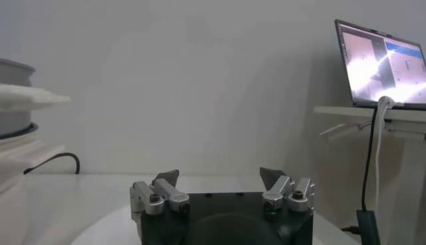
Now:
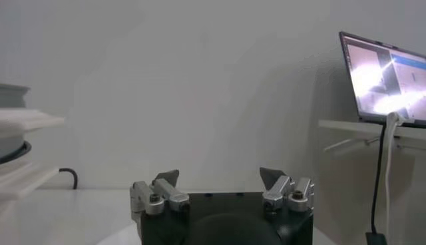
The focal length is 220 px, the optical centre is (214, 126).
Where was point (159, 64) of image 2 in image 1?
[157, 51]
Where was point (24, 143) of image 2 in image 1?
[31, 124]
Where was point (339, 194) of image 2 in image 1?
[333, 179]
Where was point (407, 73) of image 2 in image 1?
[400, 61]
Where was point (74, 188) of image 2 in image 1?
[77, 172]
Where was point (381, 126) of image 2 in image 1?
[372, 110]
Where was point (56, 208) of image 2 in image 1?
[60, 190]
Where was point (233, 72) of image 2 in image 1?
[230, 59]
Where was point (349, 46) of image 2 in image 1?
[344, 34]
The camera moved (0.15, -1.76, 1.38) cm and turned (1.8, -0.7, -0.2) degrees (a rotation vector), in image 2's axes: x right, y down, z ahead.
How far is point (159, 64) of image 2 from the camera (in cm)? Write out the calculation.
In image 1: (157, 51)
Lens distortion: small
Corrected for the turn = (157, 51) rotated by (-1.8, 0.7, 0.2) degrees = (161, 59)
Parallax in y = 59 - 64 = -5 px, too small to triangulate
Depth ≈ 53.8 cm
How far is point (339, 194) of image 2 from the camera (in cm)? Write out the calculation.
In image 1: (333, 179)
Lens distortion: small
Corrected for the turn = (333, 179) rotated by (-1.8, 0.7, 0.2) degrees = (337, 187)
Parallax in y = 187 - 194 = -7 px, too small to triangulate
Depth ≈ 69.9 cm
